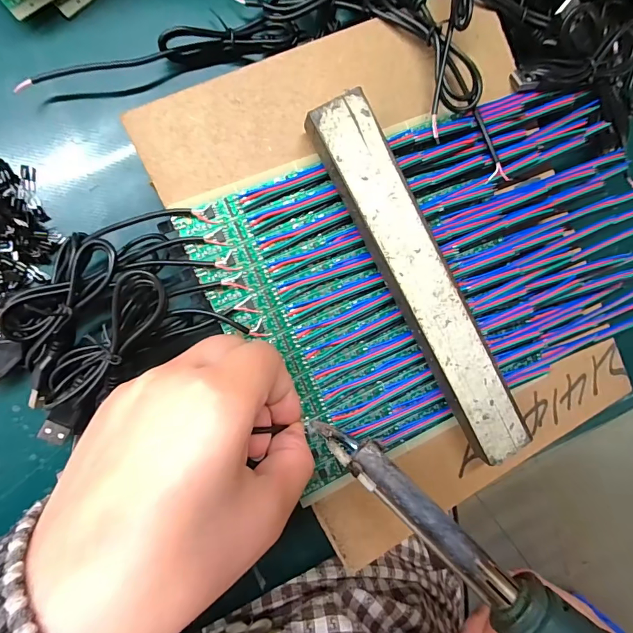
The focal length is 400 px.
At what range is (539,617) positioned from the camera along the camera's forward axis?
151 mm

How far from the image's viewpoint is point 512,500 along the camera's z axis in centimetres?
139.6

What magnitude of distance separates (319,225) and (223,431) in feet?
0.384

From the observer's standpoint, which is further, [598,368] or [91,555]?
[598,368]

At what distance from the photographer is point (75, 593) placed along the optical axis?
0.106m

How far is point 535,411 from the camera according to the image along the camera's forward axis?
240 mm

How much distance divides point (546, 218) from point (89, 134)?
0.838ft

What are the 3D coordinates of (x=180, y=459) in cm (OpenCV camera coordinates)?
(-4.2, 4.4, 12.1)

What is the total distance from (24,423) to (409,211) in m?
0.225

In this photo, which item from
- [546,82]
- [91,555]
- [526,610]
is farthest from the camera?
[546,82]

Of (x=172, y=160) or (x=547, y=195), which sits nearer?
(x=172, y=160)

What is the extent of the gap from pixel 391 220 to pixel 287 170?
5.8cm

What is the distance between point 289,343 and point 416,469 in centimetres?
10.2

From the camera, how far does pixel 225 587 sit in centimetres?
12.5

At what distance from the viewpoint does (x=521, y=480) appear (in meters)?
1.348

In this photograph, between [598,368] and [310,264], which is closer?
[310,264]

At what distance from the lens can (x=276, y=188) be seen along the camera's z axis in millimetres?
197

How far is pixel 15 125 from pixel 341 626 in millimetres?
317

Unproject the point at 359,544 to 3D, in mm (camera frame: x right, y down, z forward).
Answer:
(23, 124, 215)

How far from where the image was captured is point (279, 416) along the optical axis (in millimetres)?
184

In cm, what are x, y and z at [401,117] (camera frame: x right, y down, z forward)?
(4.5, -10.6, 21.1)

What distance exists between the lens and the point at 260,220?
195 mm

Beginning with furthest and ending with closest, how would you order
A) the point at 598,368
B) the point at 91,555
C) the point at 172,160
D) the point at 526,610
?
1. the point at 598,368
2. the point at 172,160
3. the point at 526,610
4. the point at 91,555
